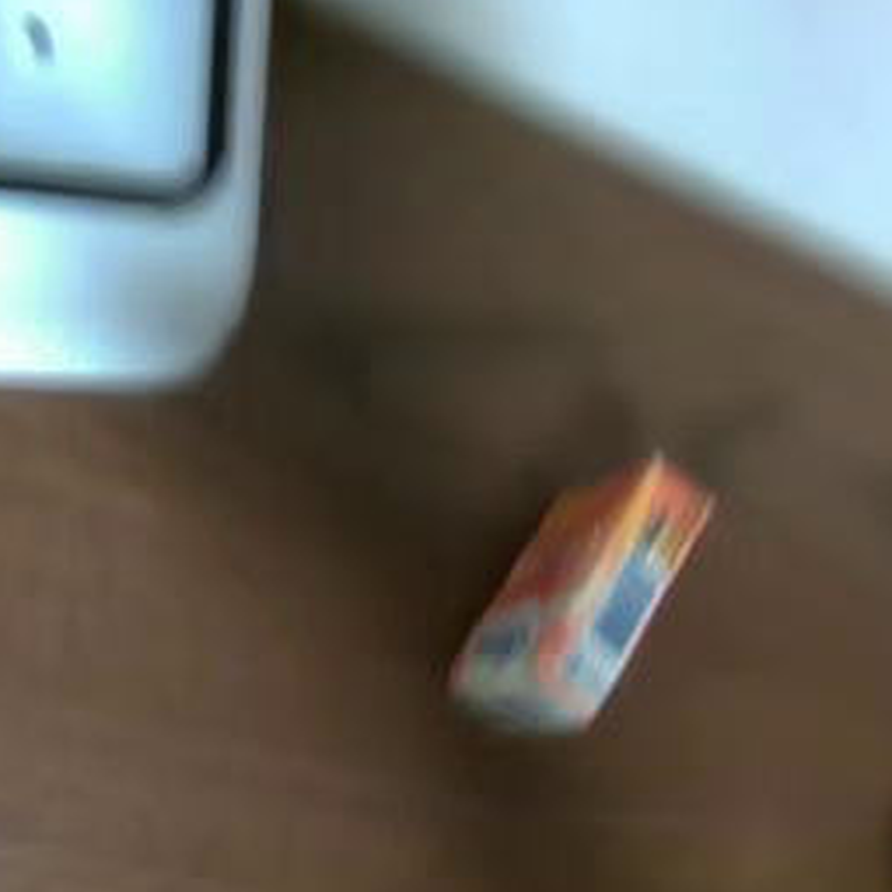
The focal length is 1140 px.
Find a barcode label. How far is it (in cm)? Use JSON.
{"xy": [638, 578], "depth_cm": 31.1}
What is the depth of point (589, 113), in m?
0.37
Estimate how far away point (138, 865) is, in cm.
30.3
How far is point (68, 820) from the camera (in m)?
0.30
